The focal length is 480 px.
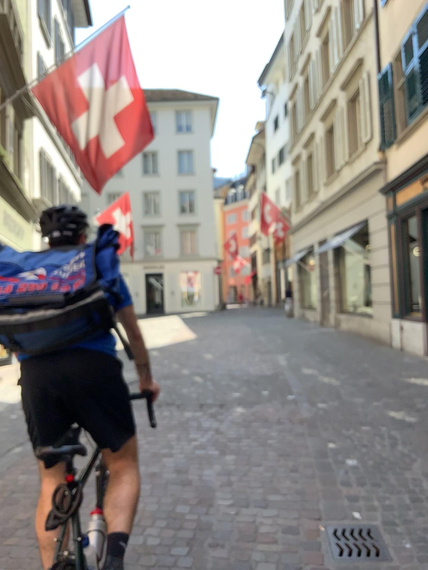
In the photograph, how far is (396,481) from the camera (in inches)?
138

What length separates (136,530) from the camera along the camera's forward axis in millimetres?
2893

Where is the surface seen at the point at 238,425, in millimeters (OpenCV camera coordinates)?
(237, 1428, 4840)

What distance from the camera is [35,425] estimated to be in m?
1.71

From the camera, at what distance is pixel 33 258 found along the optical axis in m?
1.90

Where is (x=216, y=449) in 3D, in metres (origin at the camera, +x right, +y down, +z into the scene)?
(0.01, 1.45, 4.18)

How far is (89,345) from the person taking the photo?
1.72m

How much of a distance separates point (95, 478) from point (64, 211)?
1.17m

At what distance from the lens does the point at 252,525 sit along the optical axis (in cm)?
292

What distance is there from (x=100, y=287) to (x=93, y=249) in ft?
0.49

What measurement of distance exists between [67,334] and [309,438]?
11.0 feet

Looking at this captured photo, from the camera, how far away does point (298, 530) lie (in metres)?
2.87

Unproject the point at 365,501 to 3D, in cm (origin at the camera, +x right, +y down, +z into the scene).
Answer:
(100, 145, 321)

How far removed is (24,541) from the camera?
9.28 feet

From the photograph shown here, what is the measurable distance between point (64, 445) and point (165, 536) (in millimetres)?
1530

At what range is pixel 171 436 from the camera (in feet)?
15.0
